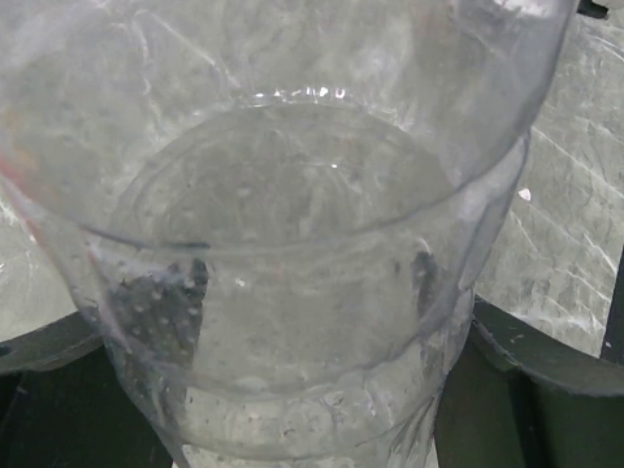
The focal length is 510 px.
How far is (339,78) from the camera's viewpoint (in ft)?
1.33

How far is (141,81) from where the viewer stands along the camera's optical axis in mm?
403

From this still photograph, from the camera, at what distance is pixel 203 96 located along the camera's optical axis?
0.41m

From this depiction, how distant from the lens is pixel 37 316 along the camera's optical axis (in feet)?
1.13

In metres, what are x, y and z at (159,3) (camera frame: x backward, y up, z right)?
(-0.417, 0.192, -0.127)

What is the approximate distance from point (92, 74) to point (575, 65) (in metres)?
0.38

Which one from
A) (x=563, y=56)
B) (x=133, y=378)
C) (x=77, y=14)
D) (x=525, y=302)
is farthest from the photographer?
(x=77, y=14)

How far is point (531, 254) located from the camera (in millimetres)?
340

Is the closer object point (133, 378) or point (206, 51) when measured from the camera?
point (133, 378)

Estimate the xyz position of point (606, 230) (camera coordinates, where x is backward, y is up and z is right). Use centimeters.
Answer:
(-34.2, 0.2, 20.3)

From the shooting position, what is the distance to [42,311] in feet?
1.14

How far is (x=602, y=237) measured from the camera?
0.34 metres

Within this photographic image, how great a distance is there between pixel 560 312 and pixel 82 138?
0.37m

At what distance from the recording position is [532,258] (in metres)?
0.34

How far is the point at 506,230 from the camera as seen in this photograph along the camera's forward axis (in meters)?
0.35

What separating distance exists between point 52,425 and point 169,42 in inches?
14.59

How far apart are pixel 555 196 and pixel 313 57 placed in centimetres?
21.5

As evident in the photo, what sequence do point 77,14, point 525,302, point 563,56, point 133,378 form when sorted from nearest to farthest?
point 133,378 < point 525,302 < point 563,56 < point 77,14

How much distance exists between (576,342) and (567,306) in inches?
0.92

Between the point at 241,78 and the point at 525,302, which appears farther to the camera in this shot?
the point at 241,78

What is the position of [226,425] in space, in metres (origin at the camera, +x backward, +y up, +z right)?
(-0.133, -0.049, -0.022)

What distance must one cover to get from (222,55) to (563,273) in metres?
0.31

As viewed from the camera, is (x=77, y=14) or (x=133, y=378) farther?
(x=77, y=14)
